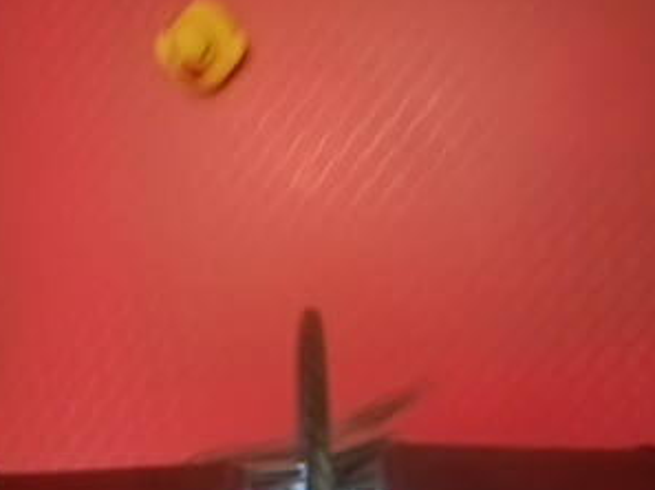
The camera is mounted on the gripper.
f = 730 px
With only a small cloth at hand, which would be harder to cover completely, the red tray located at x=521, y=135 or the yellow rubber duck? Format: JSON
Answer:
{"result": "the red tray"}
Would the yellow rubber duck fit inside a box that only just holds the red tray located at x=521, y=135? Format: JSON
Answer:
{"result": "yes"}
